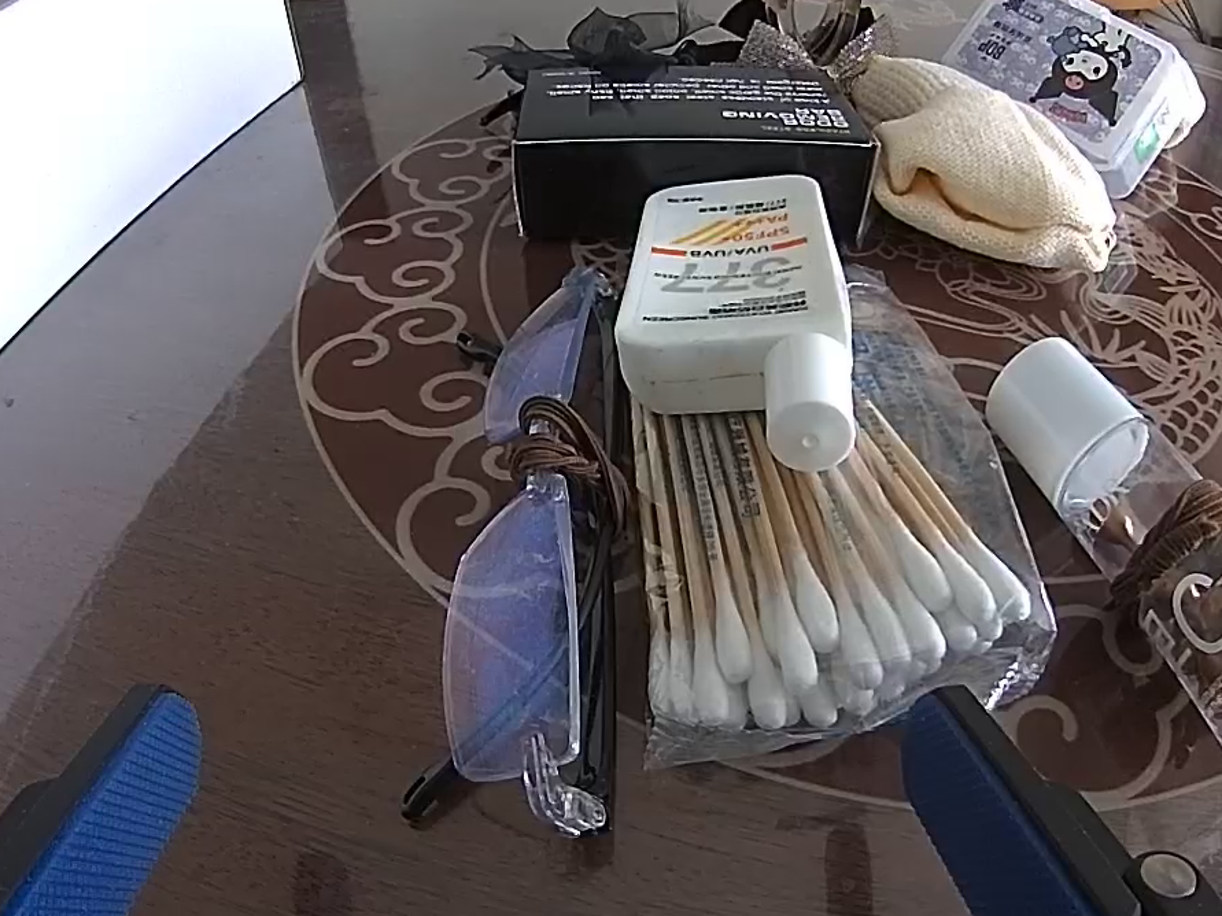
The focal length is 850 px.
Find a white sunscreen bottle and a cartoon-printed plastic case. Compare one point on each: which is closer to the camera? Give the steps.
White sunscreen bottle: pixel (737, 310), depth ≈ 17.0 cm
Cartoon-printed plastic case: pixel (1073, 77), depth ≈ 23.9 cm
Depths: 17.0 < 23.9
Answer: white sunscreen bottle
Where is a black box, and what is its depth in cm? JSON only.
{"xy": [696, 146], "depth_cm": 21.8}
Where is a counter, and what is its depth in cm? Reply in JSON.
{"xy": [44, 543], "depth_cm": 18.1}
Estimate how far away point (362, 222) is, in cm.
26.7
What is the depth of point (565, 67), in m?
0.261
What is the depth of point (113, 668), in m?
0.156
